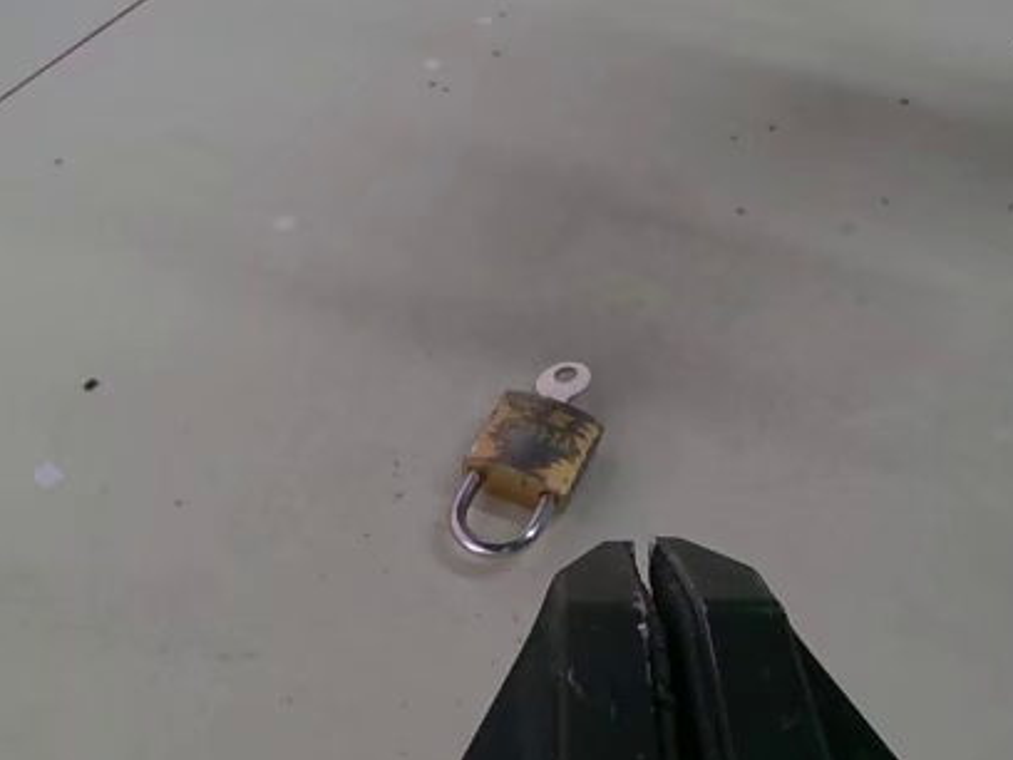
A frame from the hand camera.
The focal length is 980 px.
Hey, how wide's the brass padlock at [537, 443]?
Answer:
The brass padlock at [537, 443] measures 0.9 inches across.
